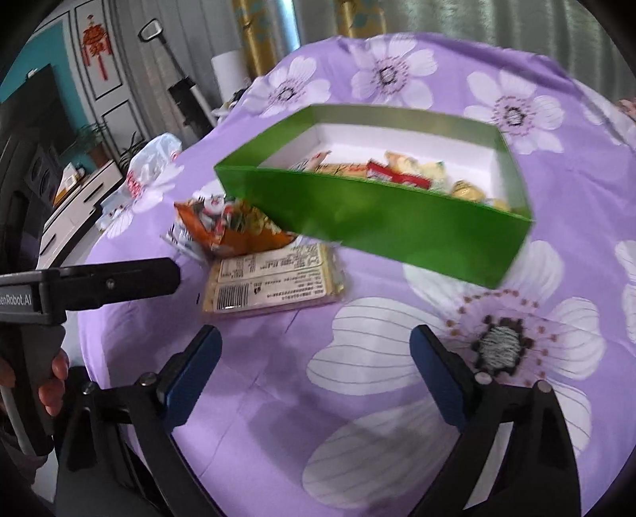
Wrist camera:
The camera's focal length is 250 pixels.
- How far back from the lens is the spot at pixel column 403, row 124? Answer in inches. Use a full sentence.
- From the viewpoint of this photo, the spot at pixel column 403, row 124 is 10.7 in away.
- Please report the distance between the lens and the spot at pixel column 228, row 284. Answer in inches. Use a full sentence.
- Seen from the camera, the spot at pixel column 228, row 284 lies at a depth of 7.0 in.
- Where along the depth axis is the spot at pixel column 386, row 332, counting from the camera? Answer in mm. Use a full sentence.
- The spot at pixel column 386, row 332 sits 150 mm from the camera.
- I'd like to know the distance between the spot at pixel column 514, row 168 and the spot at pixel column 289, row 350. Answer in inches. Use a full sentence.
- The real-world distance between the spot at pixel column 514, row 168 and the spot at pixel column 289, row 350 is approximately 8.9 in.
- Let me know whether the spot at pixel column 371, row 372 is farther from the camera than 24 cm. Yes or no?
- No.
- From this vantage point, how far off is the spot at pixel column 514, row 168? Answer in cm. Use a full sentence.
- From the lens, the spot at pixel column 514, row 168 is about 14.4 cm away.
